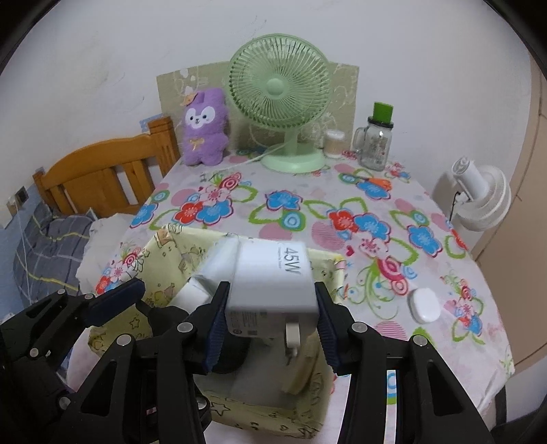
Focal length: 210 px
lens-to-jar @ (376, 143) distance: 18.2 inches
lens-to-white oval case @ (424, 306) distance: 8.4 inches
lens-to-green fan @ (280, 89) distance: 12.5 inches
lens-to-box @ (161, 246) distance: 8.2 inches
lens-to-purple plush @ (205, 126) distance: 18.7 inches
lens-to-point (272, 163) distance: 19.8 inches
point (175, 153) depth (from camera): 22.9 inches
